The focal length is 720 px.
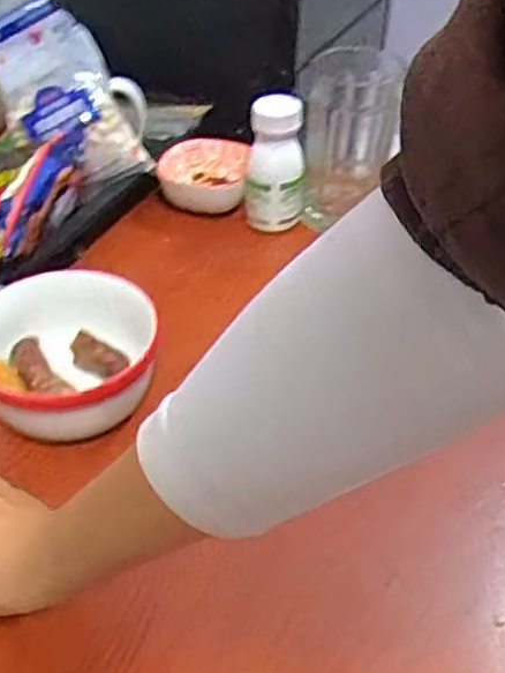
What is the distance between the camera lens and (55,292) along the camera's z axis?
498 millimetres

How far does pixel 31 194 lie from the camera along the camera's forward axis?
0.556m

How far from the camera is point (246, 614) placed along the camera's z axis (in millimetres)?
382

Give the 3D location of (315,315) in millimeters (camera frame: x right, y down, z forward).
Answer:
(20, -6, 240)

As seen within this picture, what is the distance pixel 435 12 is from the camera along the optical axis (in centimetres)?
107.4

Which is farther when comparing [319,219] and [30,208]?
[319,219]

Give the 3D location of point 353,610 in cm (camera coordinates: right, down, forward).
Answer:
(5.5, 15.0, 38.7)

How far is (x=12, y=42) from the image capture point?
2.003ft

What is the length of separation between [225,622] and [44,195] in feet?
1.162

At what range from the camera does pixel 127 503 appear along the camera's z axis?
0.297m

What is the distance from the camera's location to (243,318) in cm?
25.9

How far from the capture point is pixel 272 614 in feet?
1.257

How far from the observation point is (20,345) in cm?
50.2

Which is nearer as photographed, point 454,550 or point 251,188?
point 454,550

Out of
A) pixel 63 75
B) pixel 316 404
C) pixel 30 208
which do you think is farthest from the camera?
pixel 63 75

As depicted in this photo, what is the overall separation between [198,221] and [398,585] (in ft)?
1.269

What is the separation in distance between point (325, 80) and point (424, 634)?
0.434m

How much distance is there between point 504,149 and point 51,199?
458 millimetres

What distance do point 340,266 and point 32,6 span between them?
0.488 meters

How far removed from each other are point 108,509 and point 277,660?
0.140 metres

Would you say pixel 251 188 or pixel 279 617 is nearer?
pixel 279 617

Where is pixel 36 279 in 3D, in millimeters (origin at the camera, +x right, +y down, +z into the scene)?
(-149, -38, 494)

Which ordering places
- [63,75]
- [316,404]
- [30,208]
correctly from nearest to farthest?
[316,404] < [30,208] < [63,75]
